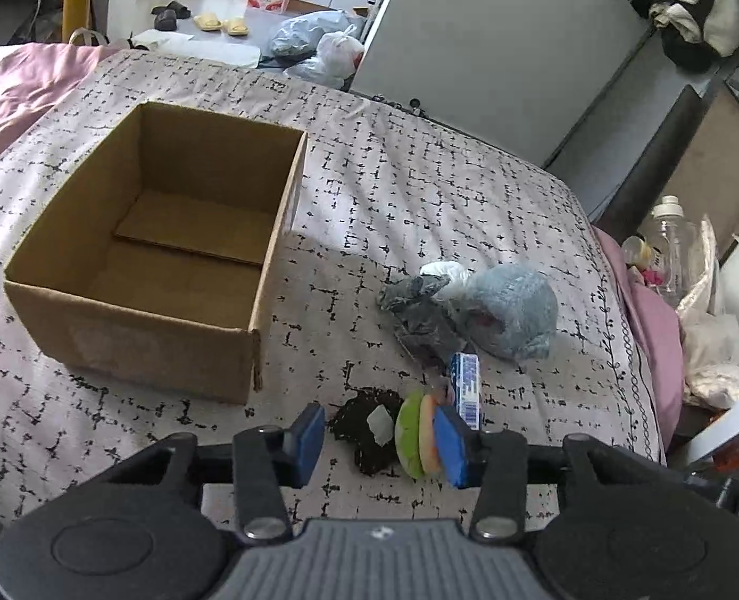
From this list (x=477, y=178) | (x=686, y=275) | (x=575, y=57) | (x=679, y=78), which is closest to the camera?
(x=477, y=178)

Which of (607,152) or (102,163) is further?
(607,152)

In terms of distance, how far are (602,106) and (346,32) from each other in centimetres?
102.3

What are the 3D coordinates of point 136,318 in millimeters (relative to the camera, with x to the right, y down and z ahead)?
(-104, 7, 155)

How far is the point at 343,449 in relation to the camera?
251 millimetres

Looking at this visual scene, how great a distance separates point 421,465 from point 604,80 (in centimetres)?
162.4

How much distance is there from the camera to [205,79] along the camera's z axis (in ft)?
1.52

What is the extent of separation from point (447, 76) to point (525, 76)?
0.30 meters

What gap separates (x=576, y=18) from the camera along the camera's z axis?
3.306 ft

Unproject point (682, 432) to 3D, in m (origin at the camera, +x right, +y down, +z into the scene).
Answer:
(0.489, 0.200, 0.449)

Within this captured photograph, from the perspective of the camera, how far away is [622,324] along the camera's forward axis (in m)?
0.44

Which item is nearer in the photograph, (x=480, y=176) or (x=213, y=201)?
(x=213, y=201)

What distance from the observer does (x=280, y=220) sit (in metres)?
0.22

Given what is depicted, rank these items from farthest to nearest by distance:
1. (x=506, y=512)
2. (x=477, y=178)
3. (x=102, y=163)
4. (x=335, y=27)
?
(x=335, y=27), (x=477, y=178), (x=102, y=163), (x=506, y=512)

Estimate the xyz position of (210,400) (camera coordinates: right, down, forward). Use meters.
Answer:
(-0.104, 0.065, 0.238)

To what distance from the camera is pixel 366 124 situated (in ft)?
1.68

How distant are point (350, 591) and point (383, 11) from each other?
1505 millimetres

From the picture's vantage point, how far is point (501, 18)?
1.08m

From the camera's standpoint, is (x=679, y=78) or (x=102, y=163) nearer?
(x=102, y=163)

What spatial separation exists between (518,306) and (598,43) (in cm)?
142.6

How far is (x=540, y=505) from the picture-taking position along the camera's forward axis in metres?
0.27

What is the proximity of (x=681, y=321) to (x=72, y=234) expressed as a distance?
0.76m

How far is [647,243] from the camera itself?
0.63 meters
